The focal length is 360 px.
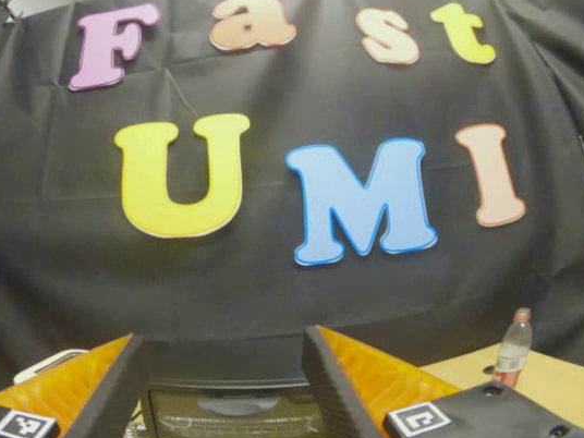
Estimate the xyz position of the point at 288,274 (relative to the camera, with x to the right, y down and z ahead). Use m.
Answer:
(-0.005, 0.143, 0.791)

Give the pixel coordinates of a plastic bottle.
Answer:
(512, 348)

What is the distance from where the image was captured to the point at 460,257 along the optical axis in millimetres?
808

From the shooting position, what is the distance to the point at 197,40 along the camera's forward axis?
0.922 meters

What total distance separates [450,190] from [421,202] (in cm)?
9.7

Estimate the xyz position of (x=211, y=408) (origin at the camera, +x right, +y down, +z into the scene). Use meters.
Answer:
(-0.100, 0.331, 0.450)

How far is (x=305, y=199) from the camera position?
2.705ft

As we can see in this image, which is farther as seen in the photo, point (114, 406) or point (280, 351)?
point (280, 351)

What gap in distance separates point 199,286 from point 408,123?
0.711 m

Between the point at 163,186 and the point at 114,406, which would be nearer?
the point at 114,406

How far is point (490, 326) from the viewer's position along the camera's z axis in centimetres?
78.3

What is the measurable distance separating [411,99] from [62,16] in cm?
131.8

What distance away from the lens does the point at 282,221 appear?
0.813 metres

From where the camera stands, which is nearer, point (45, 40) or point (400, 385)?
point (400, 385)

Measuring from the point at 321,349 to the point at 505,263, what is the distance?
2.889 ft

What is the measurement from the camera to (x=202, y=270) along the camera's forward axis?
0.779 m

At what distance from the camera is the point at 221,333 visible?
75.6cm

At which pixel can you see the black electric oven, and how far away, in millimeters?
(236,422), 454 millimeters

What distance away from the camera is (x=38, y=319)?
0.715 meters
